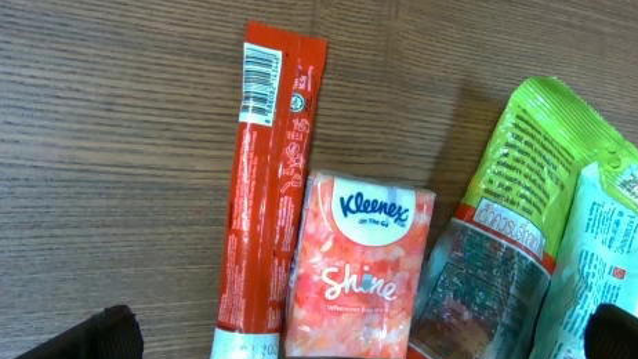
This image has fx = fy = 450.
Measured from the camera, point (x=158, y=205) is 18.6 cm away.
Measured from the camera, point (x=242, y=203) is 18.5 cm away.
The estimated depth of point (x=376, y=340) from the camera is 18.7 cm.
